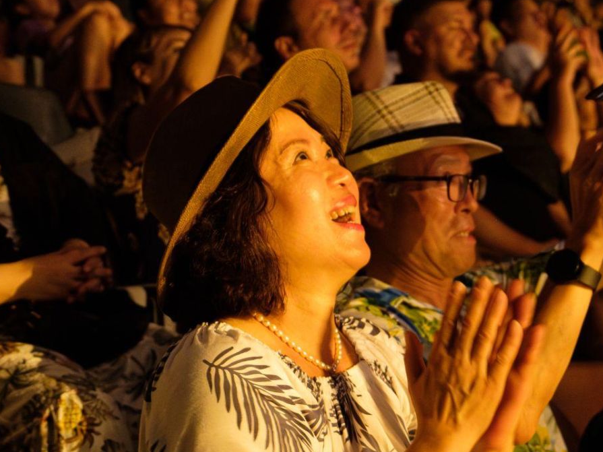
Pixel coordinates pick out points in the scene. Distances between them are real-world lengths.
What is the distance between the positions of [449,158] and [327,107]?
1.84 ft

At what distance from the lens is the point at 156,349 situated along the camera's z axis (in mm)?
2195

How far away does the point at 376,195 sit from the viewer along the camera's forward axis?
214cm

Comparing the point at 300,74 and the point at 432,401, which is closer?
the point at 432,401

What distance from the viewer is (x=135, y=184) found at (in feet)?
9.16

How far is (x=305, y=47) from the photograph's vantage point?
312 centimetres

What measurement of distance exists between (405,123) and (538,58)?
10.5 feet

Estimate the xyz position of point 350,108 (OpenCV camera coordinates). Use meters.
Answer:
(0.07, -0.17, 1.69)

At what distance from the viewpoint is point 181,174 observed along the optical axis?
1.47 m

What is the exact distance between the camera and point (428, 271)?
2084 millimetres

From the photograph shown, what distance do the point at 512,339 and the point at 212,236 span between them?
0.41 m

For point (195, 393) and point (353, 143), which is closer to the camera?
point (195, 393)

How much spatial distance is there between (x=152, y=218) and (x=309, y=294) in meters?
1.36

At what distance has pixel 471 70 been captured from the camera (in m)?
3.32

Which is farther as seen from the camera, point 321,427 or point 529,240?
point 529,240

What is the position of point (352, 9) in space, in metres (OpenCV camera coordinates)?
(0.14, -0.62, 3.28)

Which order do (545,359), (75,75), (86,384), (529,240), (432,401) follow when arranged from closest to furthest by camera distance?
(432,401) < (545,359) < (86,384) < (529,240) < (75,75)

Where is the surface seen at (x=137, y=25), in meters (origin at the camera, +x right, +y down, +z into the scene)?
(-0.60, -0.73, 4.18)

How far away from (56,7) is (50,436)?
340 cm

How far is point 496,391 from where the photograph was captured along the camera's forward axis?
46.5 inches

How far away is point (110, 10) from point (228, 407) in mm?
3137

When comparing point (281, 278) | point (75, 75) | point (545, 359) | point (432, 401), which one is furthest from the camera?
point (75, 75)

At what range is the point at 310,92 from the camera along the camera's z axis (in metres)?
1.56
